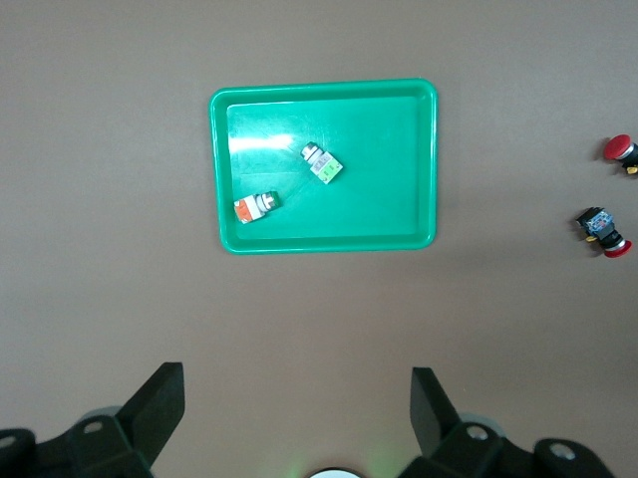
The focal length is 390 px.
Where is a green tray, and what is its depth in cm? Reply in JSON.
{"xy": [375, 124], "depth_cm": 59.3}
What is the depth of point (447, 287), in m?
0.641
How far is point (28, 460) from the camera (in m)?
0.097
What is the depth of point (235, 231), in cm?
62.9
